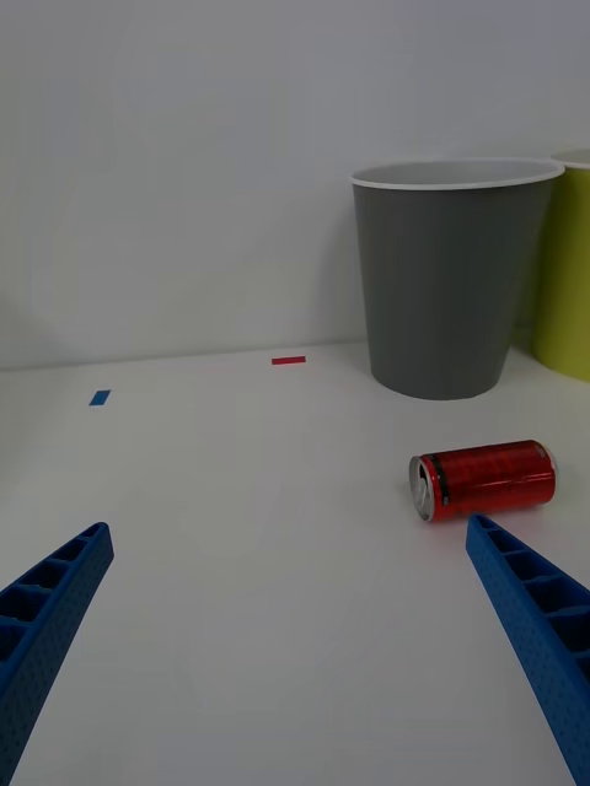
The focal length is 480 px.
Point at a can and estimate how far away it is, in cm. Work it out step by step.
Position in the image: (482, 479)
Edges: (412, 491), (554, 469)
Size in the image = √((554 - 412)² + (491 - 469)²) = 144 px
Real size ≈ 10.8 cm
Depth = focal length · real size / size in the image = 480 · 10.8 / 144 = 36.0 cm
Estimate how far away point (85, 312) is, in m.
0.653
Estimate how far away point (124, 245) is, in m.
0.611
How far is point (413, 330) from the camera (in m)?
0.501
